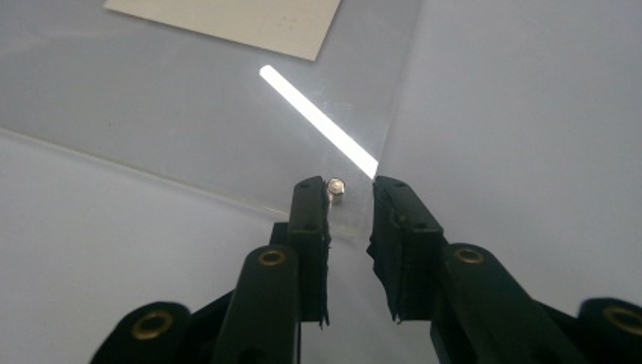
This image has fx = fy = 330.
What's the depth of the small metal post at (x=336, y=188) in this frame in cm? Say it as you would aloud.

sixteen centimetres

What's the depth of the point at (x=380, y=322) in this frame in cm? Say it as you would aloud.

thirteen centimetres

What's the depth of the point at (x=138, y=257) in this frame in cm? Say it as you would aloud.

fifteen centimetres

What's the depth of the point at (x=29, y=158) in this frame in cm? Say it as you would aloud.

seventeen centimetres

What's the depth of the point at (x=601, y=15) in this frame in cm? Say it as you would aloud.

twenty centimetres

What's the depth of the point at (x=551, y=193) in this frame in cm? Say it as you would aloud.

sixteen centimetres

